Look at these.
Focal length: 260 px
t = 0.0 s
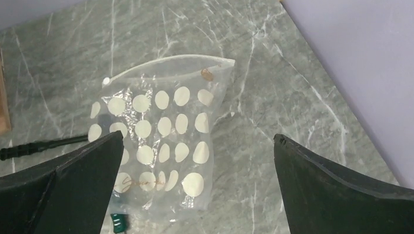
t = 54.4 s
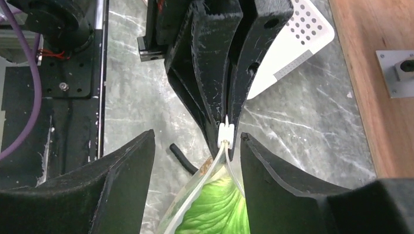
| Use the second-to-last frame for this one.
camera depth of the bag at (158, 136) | 0.407m |
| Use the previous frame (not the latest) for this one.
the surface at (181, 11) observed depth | 0.544m |
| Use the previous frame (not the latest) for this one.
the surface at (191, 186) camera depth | 0.332m |
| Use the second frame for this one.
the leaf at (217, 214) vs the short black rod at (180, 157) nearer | the leaf |
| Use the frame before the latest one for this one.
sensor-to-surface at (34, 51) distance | 0.537m |
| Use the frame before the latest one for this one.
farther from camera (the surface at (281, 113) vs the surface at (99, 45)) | the surface at (99, 45) |
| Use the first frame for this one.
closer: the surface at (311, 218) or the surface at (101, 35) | the surface at (311, 218) |
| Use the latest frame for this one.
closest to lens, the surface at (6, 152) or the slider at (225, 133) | the slider at (225, 133) |
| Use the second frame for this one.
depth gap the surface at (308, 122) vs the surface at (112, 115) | 0.066m |
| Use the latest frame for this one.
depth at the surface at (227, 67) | 0.146m |
